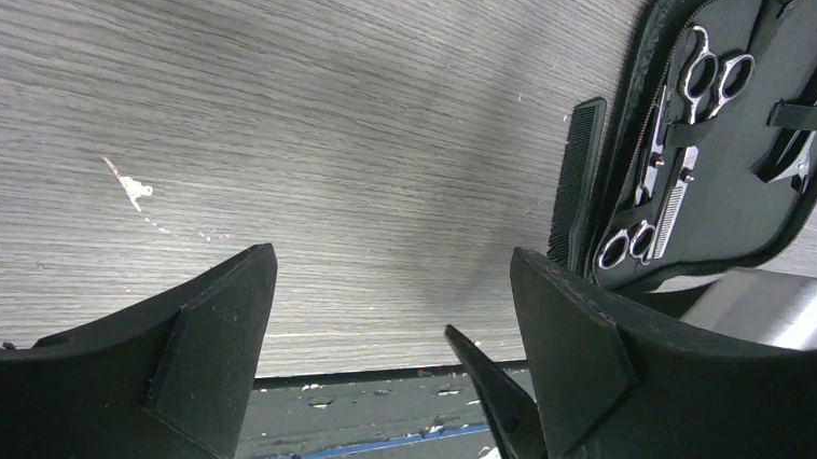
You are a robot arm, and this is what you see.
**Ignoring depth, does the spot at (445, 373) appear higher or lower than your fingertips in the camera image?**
lower

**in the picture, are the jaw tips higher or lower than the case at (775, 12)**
lower

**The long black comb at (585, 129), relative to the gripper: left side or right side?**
right

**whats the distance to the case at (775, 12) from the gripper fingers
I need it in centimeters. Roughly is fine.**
26

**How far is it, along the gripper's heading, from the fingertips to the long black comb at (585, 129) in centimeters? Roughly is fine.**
11

